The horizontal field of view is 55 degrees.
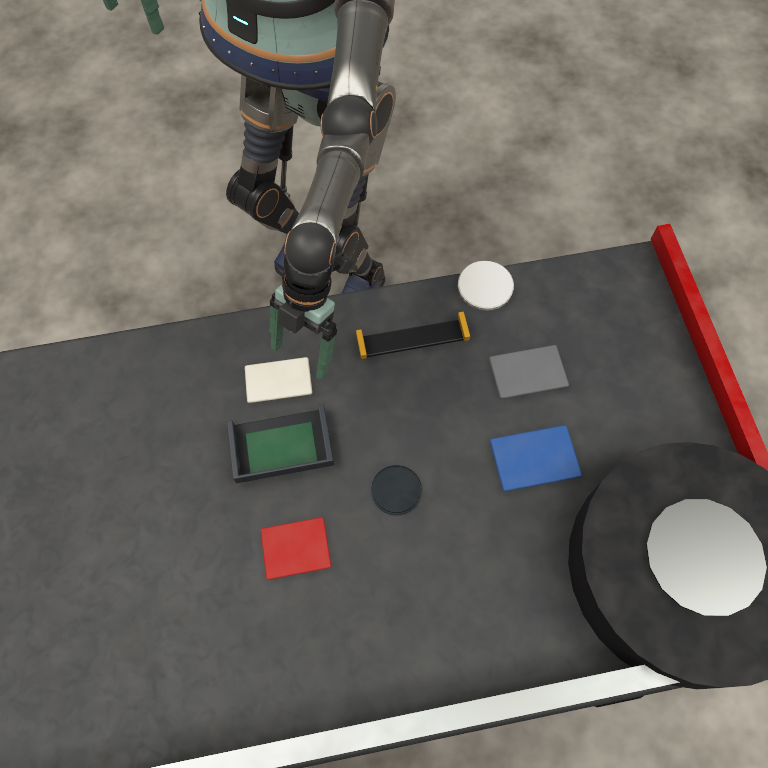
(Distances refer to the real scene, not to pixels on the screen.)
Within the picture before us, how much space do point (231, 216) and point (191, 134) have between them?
40.7 centimetres

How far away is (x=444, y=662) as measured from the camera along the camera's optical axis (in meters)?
1.055

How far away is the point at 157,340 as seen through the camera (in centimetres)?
127.5

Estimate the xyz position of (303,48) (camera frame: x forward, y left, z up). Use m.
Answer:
(1.386, 0.153, 0.638)

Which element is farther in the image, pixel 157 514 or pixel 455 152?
pixel 455 152

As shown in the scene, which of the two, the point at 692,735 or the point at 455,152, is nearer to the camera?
the point at 692,735

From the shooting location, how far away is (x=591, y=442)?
118.8 cm

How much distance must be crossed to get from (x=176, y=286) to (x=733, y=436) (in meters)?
1.787

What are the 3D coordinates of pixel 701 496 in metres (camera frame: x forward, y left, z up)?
(1.057, -0.460, -0.163)

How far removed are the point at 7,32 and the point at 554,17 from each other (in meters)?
2.161

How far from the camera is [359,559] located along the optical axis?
111.6 centimetres

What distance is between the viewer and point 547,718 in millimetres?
1857

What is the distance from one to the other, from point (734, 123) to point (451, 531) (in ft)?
7.352

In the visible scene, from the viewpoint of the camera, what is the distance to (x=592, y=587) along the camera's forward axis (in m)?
1.007

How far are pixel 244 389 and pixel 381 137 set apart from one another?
0.822 metres

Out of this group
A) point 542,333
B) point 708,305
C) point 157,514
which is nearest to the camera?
point 157,514

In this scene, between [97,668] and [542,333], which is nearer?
[97,668]

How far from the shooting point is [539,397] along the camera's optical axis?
1221 millimetres

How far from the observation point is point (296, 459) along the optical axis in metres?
1.175

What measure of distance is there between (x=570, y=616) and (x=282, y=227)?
4.715 ft

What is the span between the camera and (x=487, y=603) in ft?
3.567

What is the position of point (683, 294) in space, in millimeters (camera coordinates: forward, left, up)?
(1261, -518, 155)

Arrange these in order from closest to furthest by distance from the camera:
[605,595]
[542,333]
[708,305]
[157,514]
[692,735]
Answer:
[605,595] < [157,514] < [542,333] < [692,735] < [708,305]
